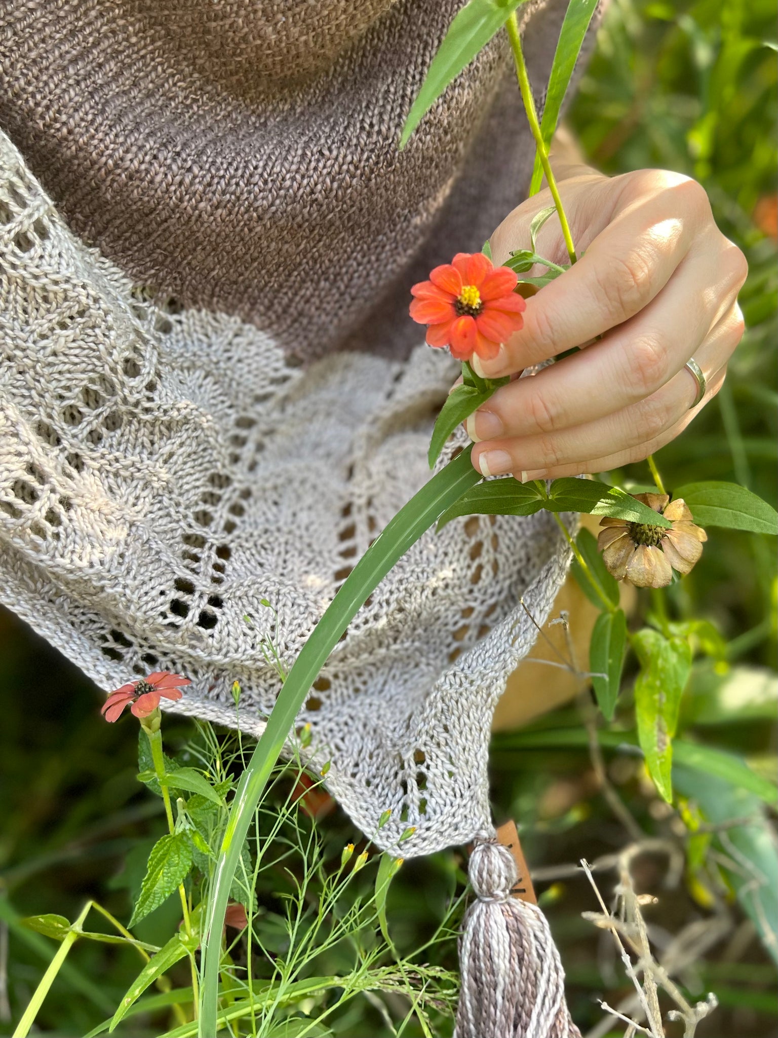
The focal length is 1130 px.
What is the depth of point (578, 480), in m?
0.360
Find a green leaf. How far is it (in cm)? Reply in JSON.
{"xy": [660, 700], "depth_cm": 42.8}
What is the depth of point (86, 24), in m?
0.367
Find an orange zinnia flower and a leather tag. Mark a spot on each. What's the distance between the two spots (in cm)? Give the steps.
Orange zinnia flower: pixel (469, 306), depth ≈ 31.5 cm
Leather tag: pixel (521, 865), depth ≈ 39.4 cm
Offset in the image plane ≈ 18.2 cm
Depth offset = 39.4 − 31.5 = 7.9 cm
Distance = √(offset in the image plane² + depth offset²) = √(18.2² + 7.9²) = 19.8 cm
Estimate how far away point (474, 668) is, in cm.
39.3
